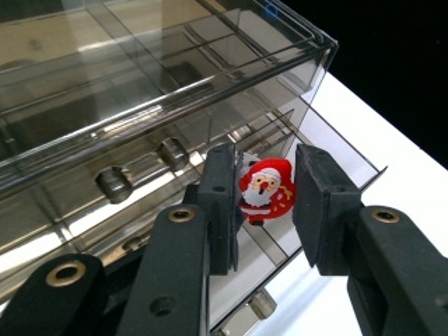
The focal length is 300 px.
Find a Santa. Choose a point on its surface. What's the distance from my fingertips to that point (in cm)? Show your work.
Where the fingertips would meet: pixel (272, 185), depth: about 11.2 cm
Santa: pixel (266, 185), depth: about 10.3 cm
Ahead = object depth - fingertip depth = 10.3 - 11.2 = -0.9 cm
Right of the fingertips: about -0.3 cm
Down from the fingertips: about -0.1 cm
Distance = sqrt(ahead^2 + right^2 + down^2) = sqrt((-0.9)^2 + (-0.3)^2 + (-0.1)^2) = 1.0 cm
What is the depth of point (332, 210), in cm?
8.0
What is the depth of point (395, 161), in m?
0.27
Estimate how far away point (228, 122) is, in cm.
14.3
